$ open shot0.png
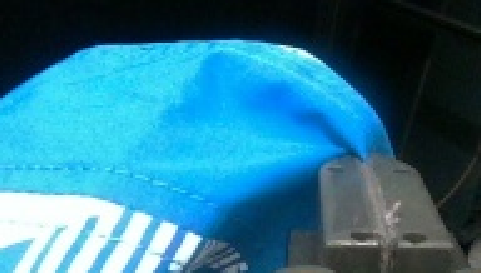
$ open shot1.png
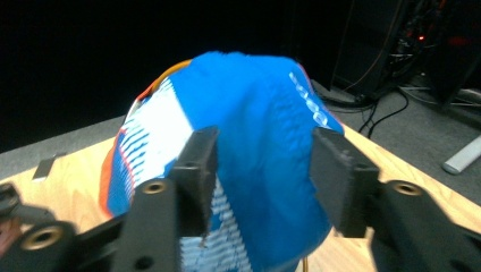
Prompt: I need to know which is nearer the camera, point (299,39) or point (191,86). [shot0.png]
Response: point (191,86)

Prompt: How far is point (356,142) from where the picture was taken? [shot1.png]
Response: Maybe 0.46 m.

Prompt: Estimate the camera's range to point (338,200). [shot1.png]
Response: Maybe 0.08 m.

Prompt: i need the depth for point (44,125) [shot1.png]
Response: Maybe 1.18 m.

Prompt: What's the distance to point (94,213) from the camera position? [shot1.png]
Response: About 0.36 m from the camera.

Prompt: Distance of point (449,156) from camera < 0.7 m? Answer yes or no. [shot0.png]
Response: no

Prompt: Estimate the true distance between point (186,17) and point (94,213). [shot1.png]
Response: I get 1.06 m.

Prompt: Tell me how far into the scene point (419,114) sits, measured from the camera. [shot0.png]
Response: Maybe 1.51 m.

